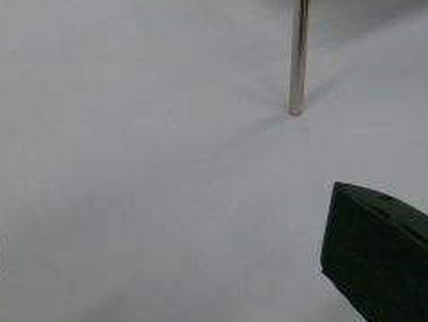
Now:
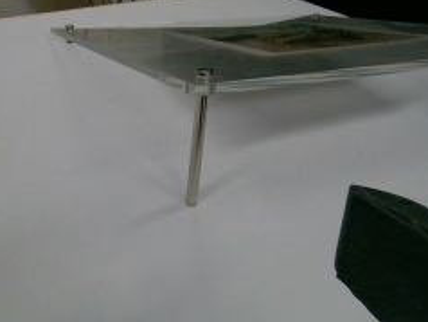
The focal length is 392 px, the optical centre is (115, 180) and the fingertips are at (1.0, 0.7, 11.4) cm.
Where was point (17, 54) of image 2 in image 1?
out of view
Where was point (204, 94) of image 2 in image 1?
out of view
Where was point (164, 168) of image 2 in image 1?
[260, 77]
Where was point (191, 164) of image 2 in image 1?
[293, 66]
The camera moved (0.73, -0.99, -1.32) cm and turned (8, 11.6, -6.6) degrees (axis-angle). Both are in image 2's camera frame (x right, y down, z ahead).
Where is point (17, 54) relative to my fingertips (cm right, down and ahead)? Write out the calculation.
Match in image 1: out of view, so can't triangulate
Depth ≈ 33.0 cm
Right of the camera = (x − centre x) × depth / focal length = (17 − 115) × 33.0 / 392 = -8.2 cm
Down from the camera = (y − centre y) × depth / focal length = (54 − 180) × 33.0 / 392 = -10.6 cm
Offset = (right, down, depth) − fingertips = (-8.2, -10.6, 33.0) − (1.0, 0.7, 11.4) = (-9.2, -11.3, 21.6) cm
Would closing now pinch that exact spot? no
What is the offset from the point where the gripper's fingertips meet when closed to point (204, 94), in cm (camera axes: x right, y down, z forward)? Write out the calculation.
Match in image 1: out of view, so can't triangulate
Depth ≈ 17.4 cm
Right of the camera = (x − centre x) × depth / focal length = (204 − 115) × 17.4 / 392 = 4.0 cm
Down from the camera = (y − centre y) × depth / focal length = (94 − 180) × 17.4 / 392 = -3.8 cm
Offset = (right, down, depth) − fingertips = (4.0, -3.8, 17.4) − (1.0, 0.7, 11.4) = (3.0, -4.5, 6.0) cm
Would closing now pinch that exact spot? no
